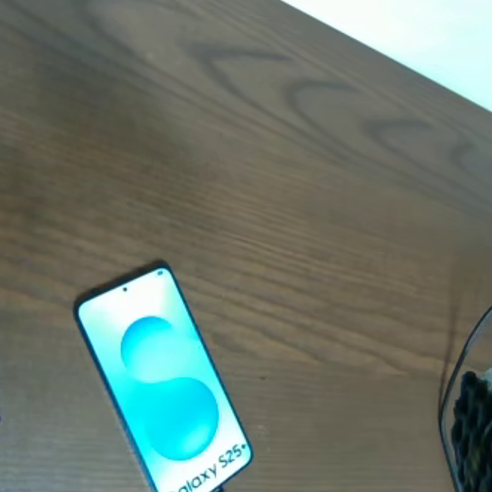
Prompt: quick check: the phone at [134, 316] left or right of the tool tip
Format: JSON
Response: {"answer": "left"}

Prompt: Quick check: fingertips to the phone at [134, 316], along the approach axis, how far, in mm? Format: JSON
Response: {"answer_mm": 202}

